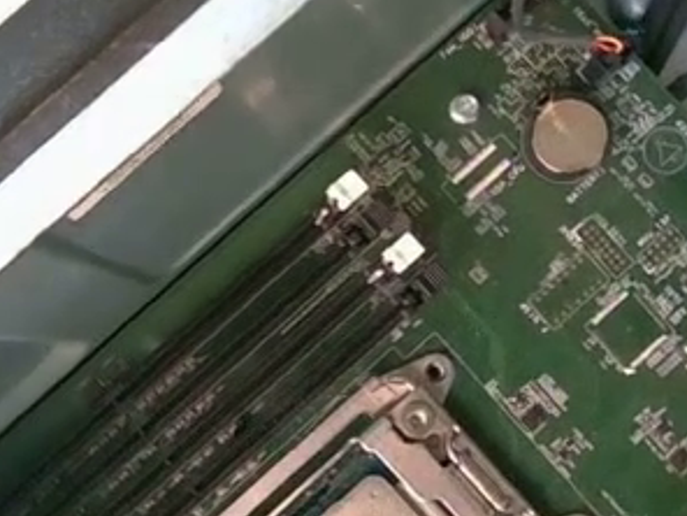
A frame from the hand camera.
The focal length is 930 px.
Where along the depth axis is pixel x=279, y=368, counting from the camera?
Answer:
The range from the camera to pixel x=279, y=368 is 23.6cm.
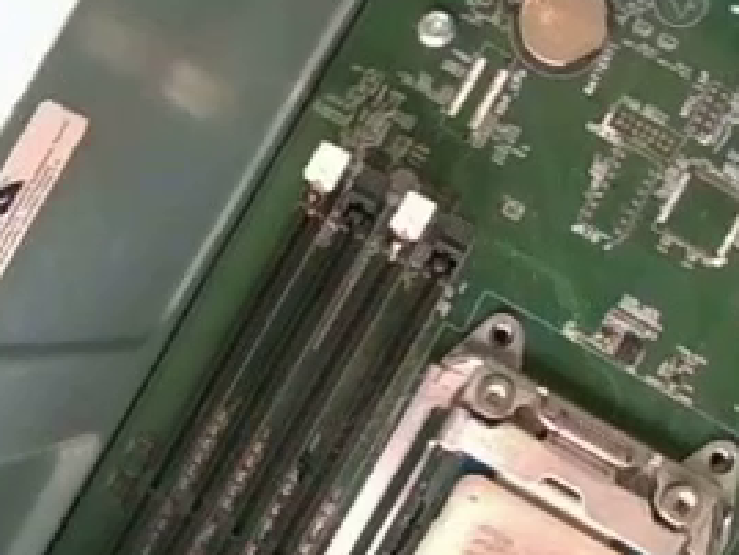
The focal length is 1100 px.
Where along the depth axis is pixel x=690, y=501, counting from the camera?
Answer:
The range from the camera to pixel x=690, y=501 is 22.8cm.
